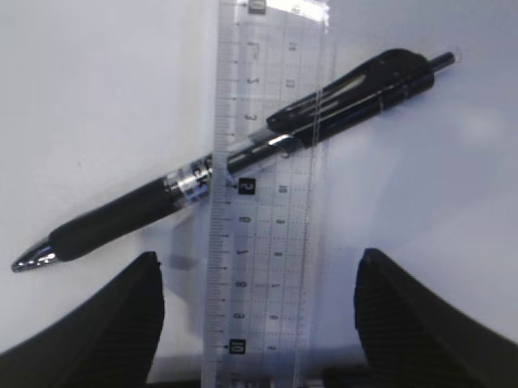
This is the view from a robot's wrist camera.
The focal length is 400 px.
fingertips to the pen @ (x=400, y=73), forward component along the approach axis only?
about 0.019 m
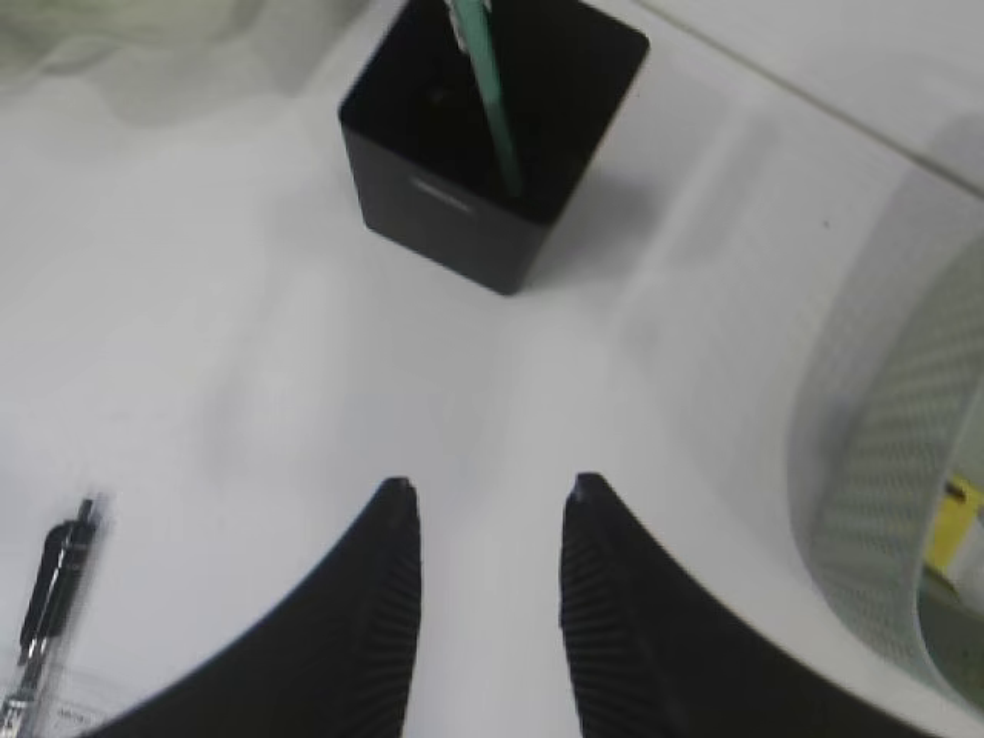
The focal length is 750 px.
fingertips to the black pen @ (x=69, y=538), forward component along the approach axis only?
about 0.133 m
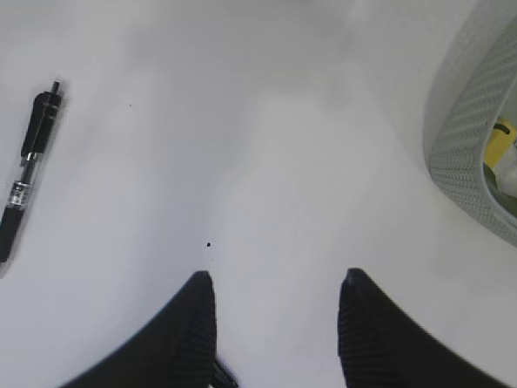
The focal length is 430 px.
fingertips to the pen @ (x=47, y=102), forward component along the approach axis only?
about 0.203 m
